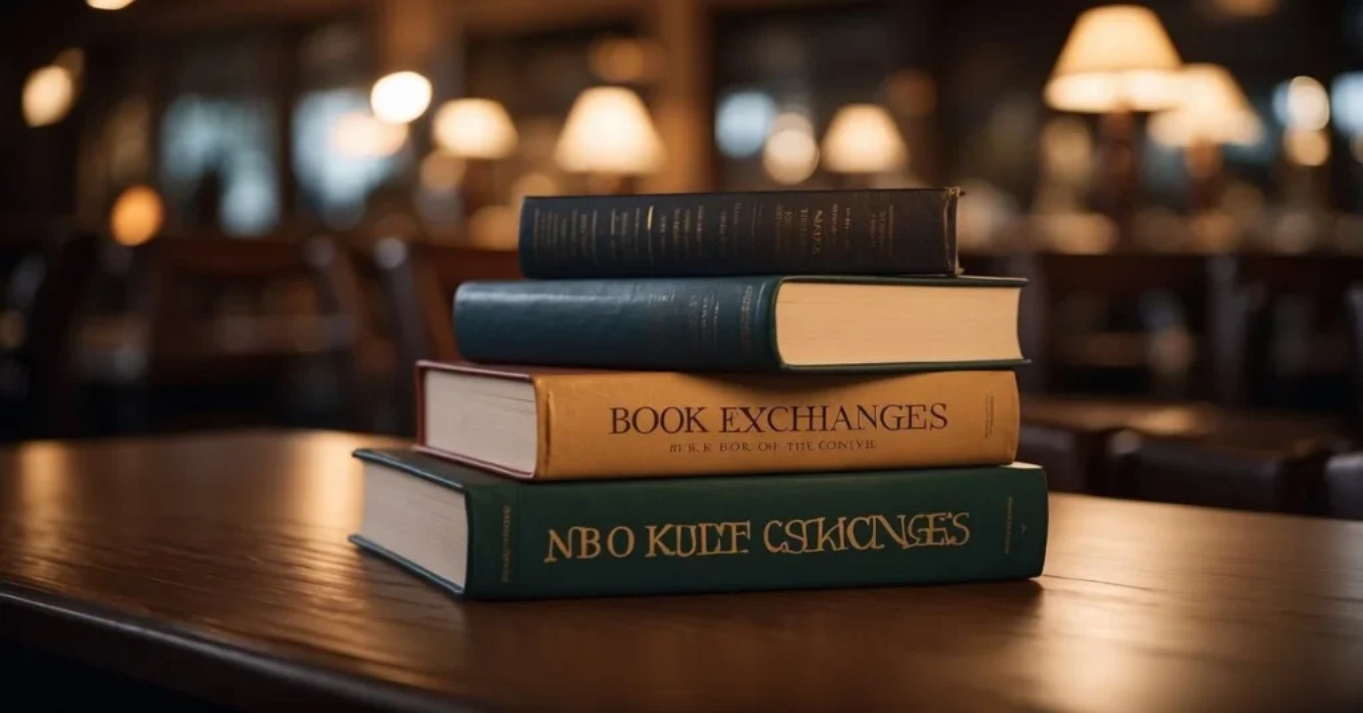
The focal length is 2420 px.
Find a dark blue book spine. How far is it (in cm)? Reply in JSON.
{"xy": [740, 233], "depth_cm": 96.5}
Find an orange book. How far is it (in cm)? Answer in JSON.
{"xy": [712, 423], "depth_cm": 94.7}
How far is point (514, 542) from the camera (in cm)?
91.8
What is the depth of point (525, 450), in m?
0.936
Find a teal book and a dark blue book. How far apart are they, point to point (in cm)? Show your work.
Teal book: at (700, 527), depth ≈ 93.6 cm
Dark blue book: at (744, 325), depth ≈ 92.9 cm
Difference in the image plane ≈ 8.0 cm
Depth difference = 93.6 - 92.9 = 0.7 cm
Straight-line distance = √(difference in the image plane² + depth difference²) = √(8.0² + 0.7²) = 8.0 cm
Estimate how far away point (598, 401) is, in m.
0.933
